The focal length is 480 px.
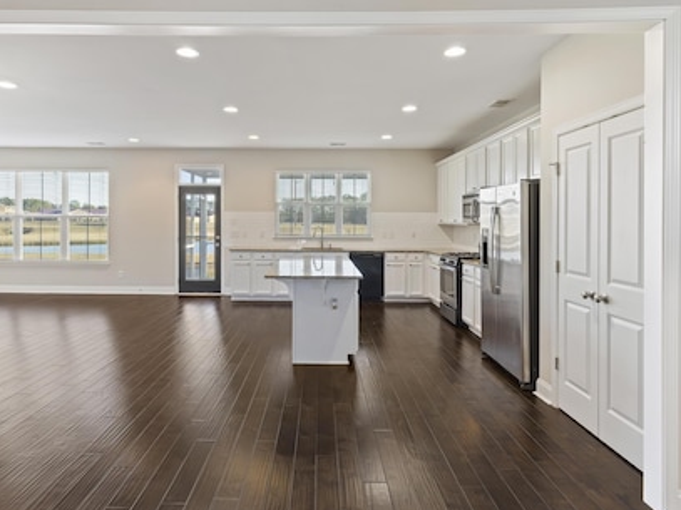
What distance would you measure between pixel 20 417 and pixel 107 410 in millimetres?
570

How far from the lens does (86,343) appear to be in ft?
17.6

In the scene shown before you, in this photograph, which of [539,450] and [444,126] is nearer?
[539,450]

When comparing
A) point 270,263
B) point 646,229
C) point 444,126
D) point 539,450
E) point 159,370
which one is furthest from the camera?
point 270,263

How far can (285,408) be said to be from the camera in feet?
11.7

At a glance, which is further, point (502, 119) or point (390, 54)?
point (502, 119)

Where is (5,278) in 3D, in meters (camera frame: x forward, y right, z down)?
(8.89, -6.37, 0.44)

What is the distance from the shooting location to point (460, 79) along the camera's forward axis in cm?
454

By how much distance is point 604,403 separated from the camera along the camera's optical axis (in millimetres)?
3126

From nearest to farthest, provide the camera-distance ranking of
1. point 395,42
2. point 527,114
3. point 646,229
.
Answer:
point 646,229
point 395,42
point 527,114

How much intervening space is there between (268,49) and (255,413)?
2777mm

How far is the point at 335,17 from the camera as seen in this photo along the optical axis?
7.42 feet

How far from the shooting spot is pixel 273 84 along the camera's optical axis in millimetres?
4693

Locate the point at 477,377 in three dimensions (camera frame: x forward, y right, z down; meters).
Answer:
(4.43, 1.22, 1.08)

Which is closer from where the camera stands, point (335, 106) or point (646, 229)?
point (646, 229)

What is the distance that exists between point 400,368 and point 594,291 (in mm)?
1973

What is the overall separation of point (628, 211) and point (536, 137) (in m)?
2.08

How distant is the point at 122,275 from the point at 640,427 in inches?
336

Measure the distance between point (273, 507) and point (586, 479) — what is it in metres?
1.68

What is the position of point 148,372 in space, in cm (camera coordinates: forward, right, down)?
(437, -177, 106)

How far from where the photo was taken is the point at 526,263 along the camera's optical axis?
13.4ft

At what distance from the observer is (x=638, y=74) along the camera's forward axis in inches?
109

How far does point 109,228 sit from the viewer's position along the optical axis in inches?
353
